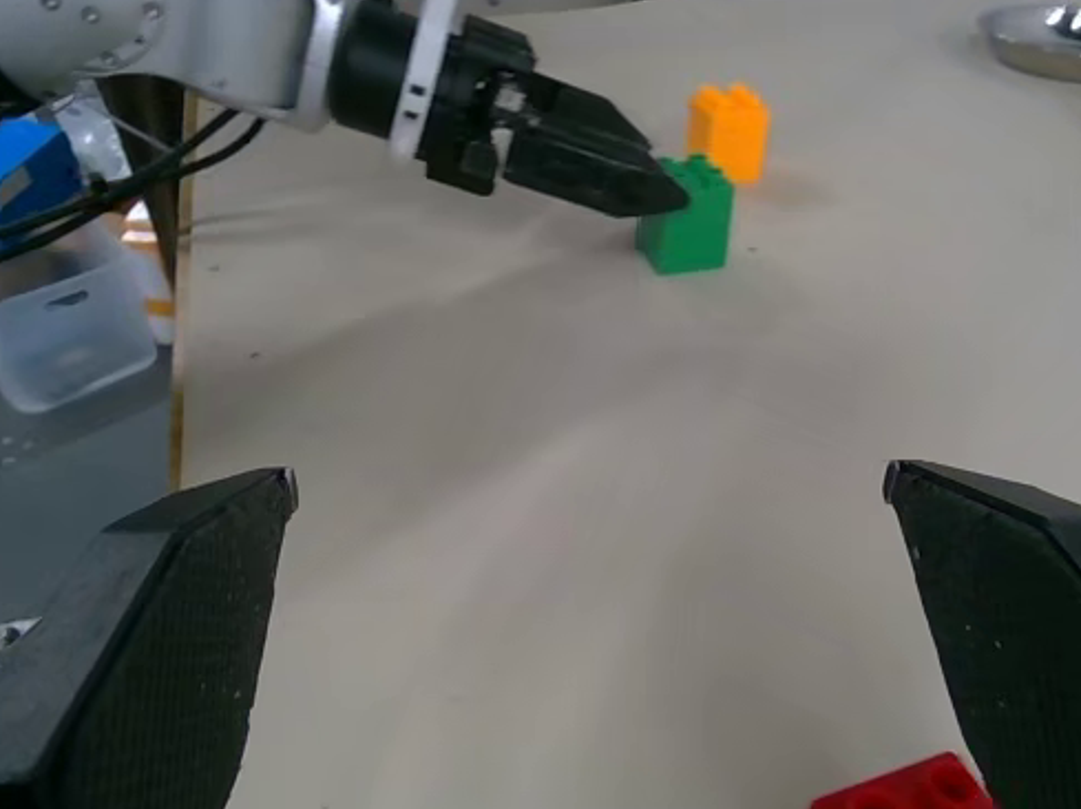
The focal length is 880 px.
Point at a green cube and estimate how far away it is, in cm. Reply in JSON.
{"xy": [688, 239], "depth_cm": 37.7}
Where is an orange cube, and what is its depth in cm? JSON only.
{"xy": [728, 129], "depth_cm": 44.3}
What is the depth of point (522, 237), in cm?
41.2
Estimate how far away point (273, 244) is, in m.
0.405
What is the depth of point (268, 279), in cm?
38.1
